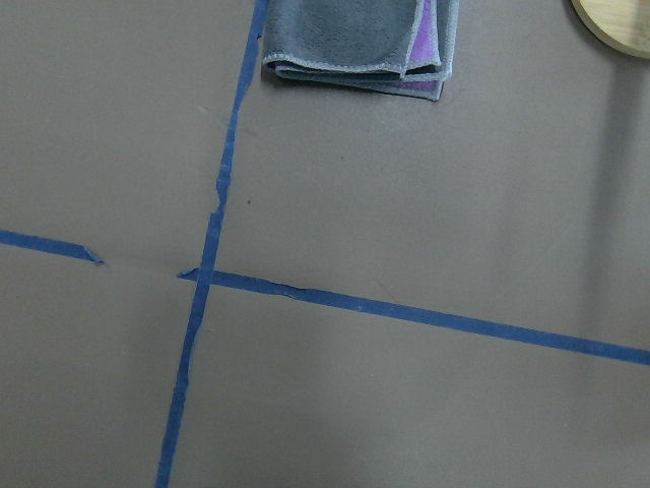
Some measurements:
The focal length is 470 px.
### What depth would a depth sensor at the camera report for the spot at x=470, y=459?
32.7cm

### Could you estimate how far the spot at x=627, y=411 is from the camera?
32.7cm

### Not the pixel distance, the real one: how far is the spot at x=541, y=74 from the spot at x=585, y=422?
24.9cm

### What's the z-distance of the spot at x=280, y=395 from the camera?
33.1cm

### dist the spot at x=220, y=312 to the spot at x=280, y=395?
7.2cm

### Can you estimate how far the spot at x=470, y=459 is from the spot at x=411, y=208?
17.9cm

